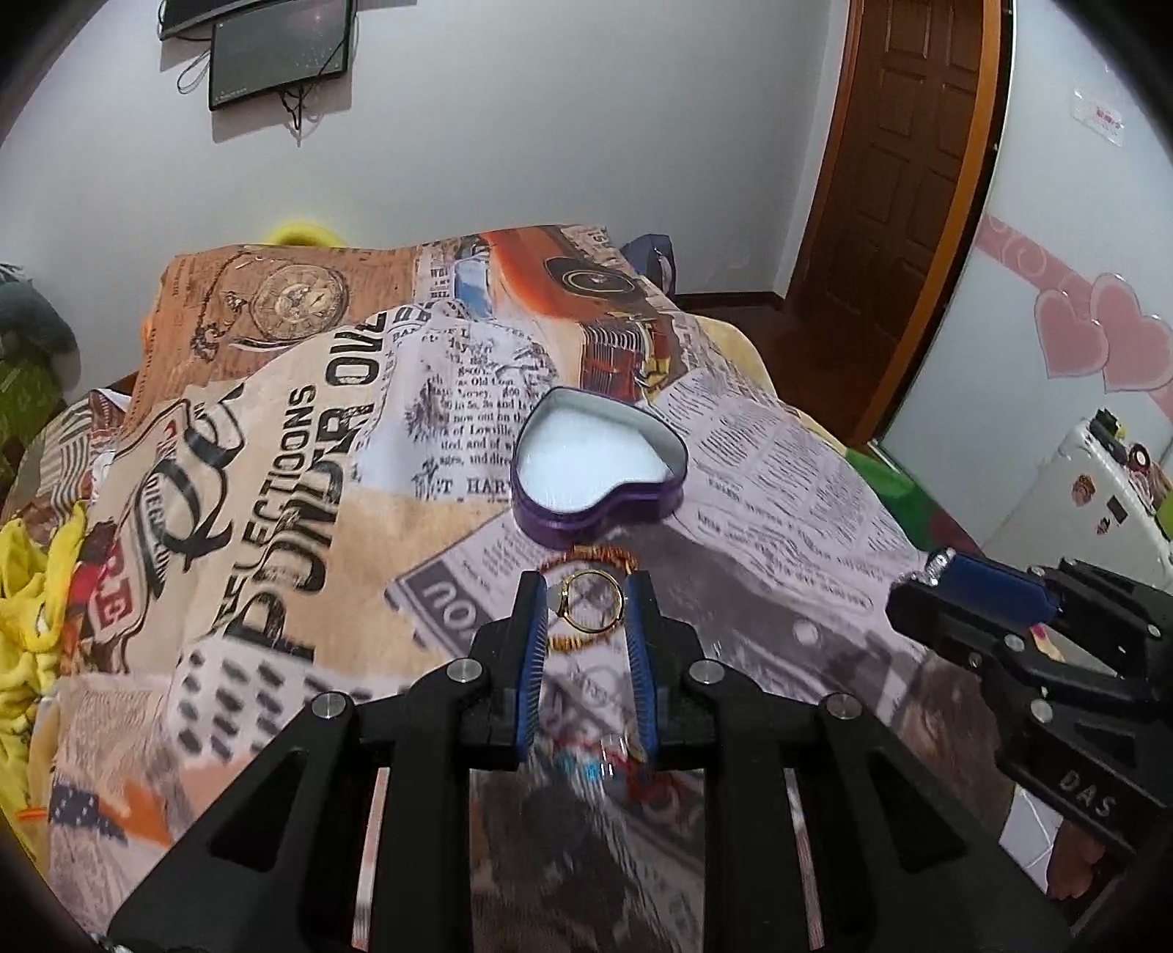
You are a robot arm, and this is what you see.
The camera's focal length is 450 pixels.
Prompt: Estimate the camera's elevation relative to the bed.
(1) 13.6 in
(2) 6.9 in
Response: 2

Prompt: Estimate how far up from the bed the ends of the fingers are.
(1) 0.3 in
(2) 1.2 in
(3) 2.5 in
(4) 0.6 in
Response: 3

